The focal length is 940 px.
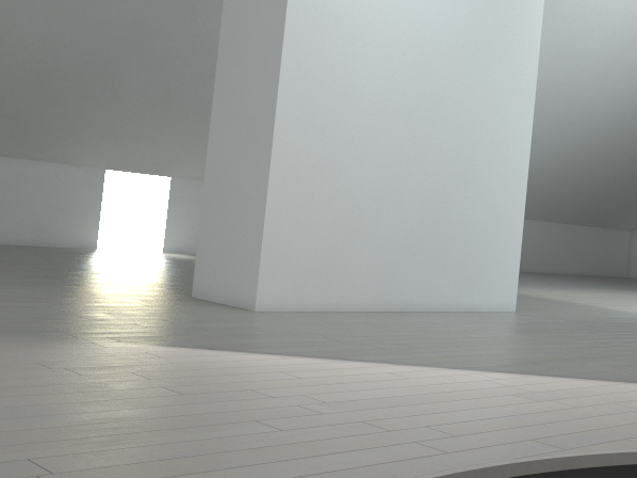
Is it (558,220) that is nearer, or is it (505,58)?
(505,58)

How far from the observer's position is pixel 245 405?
310 centimetres

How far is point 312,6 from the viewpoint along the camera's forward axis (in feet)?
19.8

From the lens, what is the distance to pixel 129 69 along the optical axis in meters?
9.45

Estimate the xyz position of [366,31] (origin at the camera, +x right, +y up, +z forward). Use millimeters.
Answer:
(328, 1410, 6353)

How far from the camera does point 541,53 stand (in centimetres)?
1153

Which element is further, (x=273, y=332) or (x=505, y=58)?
(x=505, y=58)

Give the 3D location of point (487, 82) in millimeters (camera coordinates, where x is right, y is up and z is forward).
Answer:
(1313, 1214, 7223)

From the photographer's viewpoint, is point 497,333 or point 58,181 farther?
point 58,181

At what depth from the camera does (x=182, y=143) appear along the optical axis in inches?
427

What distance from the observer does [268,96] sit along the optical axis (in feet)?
19.6

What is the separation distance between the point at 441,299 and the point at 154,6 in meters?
3.94

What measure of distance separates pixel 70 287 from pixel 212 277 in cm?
93

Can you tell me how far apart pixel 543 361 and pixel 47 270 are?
13.9 ft

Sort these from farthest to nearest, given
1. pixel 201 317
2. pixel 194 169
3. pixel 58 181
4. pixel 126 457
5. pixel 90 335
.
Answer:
pixel 194 169
pixel 58 181
pixel 201 317
pixel 90 335
pixel 126 457

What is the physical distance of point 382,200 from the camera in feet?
21.6

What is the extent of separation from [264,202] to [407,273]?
1395mm

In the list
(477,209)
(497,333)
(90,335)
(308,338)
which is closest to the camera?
(90,335)

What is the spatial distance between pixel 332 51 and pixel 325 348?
2368 mm

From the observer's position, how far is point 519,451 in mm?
2772

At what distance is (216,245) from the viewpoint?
20.6 ft

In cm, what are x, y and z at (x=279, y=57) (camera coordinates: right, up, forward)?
(-24, 114, 591)

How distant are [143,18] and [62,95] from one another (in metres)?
1.26
